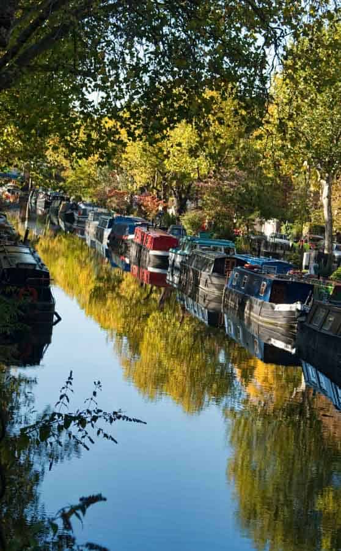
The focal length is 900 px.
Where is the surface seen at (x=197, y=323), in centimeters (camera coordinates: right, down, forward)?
(109, 197, 3700)

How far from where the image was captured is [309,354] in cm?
3053

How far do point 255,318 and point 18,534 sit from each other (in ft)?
93.9

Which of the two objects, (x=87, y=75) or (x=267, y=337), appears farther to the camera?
(x=267, y=337)

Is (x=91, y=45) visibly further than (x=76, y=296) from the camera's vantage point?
No

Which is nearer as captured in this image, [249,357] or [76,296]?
[249,357]

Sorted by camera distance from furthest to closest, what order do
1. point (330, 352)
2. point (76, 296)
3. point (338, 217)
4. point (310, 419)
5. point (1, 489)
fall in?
point (338, 217) > point (76, 296) > point (330, 352) > point (310, 419) > point (1, 489)

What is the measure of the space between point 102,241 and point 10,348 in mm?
61071

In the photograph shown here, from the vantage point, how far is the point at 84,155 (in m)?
18.2

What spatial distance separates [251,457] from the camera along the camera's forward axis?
18.0 meters

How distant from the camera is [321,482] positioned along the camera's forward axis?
54.7ft

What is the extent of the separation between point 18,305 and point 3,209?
170 ft

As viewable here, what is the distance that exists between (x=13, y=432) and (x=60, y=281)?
3183 centimetres

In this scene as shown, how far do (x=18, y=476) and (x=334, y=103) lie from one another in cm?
3891

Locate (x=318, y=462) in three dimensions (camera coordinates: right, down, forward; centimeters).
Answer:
(295, 373, 1800)

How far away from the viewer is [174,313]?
131 feet

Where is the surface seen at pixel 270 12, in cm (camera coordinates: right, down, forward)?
(156, -410, 1407)

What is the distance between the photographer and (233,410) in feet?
72.4

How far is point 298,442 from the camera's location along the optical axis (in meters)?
19.4

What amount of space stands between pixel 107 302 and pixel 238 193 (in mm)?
20677

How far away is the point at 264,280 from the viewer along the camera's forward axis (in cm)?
3678

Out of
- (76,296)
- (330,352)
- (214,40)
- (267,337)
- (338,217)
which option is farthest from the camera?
(338,217)

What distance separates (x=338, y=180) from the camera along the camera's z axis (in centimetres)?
6962
